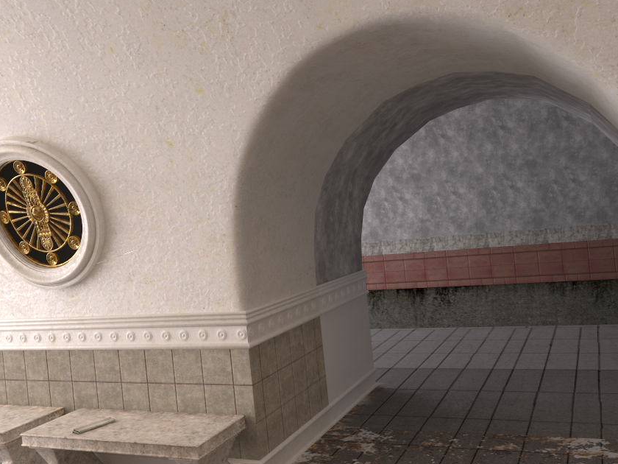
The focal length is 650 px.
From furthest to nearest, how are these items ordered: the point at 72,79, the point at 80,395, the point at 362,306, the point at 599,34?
the point at 362,306, the point at 80,395, the point at 72,79, the point at 599,34

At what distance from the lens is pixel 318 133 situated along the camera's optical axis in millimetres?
4966

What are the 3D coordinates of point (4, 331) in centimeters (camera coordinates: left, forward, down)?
(258, 548, 84)

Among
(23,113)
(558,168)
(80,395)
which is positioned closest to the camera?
(23,113)

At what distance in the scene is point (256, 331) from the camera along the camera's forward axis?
4658 mm

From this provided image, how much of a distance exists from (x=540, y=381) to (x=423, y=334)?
9.72ft

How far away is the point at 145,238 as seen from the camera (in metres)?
4.76

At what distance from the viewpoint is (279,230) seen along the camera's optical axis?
5.07 m

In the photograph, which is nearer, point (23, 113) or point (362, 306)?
point (23, 113)

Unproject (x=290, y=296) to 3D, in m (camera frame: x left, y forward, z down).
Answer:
(0.14, 5.20, 0.51)

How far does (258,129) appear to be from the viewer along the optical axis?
4131 mm

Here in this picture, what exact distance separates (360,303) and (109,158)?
3110 mm

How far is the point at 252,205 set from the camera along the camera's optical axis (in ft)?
15.0

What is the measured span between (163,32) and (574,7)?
228 centimetres

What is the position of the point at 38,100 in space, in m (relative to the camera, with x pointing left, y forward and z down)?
(1.89, 4.50, -0.92)

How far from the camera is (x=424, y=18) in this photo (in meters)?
3.46

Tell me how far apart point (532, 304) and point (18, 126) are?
31.2 feet

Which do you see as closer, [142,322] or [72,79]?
[72,79]

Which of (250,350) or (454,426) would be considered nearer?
(250,350)

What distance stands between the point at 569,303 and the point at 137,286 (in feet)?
28.9

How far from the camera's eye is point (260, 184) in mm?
4588

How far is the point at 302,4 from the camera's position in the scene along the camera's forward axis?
3.54 metres

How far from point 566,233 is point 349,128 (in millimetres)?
7282
